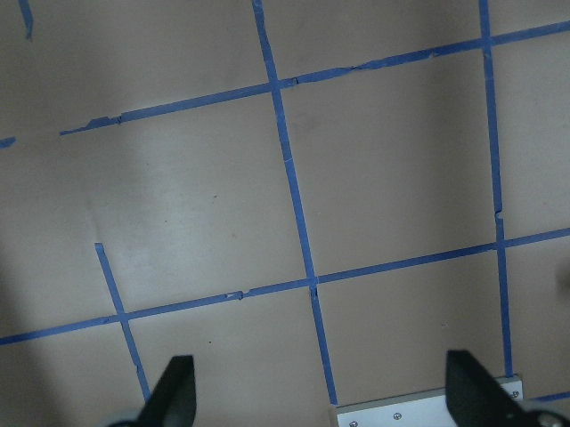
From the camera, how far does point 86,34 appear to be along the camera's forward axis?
1.475ft

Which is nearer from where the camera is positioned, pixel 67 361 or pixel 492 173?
pixel 492 173

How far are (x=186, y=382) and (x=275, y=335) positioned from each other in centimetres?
42.1

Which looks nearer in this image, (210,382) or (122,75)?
(122,75)

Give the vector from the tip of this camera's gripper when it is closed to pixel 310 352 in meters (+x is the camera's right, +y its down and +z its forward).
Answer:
(0.019, 0.127, 0.389)

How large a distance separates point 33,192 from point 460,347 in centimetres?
57.2

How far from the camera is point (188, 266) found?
1.695 ft

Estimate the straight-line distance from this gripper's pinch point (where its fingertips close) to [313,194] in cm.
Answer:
34.7

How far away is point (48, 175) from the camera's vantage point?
1.595 ft

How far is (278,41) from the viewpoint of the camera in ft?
1.491

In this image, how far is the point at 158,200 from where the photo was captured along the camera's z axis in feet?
1.626

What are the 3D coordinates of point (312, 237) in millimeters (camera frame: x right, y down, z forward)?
(31, 29, 510)

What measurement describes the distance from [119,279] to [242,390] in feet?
0.723

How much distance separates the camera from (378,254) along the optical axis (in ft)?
1.697

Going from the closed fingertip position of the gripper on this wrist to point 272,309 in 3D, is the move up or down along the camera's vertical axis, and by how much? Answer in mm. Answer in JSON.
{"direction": "down", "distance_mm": 65}

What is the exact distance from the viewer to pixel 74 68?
458 mm

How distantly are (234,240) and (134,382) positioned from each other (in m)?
0.245

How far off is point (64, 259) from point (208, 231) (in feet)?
0.600

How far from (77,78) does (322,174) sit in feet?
0.972

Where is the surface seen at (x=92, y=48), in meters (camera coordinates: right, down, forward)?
(-0.214, -0.181, 0.453)

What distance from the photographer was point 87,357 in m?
0.545

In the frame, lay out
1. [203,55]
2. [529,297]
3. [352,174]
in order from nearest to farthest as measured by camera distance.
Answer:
[203,55] < [352,174] < [529,297]

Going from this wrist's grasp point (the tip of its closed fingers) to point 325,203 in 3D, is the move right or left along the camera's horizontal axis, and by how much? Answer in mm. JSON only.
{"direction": "right", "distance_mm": 35}

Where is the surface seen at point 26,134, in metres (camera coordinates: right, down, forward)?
(-0.300, -0.091, 0.474)

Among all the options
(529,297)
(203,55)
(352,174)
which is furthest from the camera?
(529,297)

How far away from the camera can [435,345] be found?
549mm

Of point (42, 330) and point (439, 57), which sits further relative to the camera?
point (42, 330)
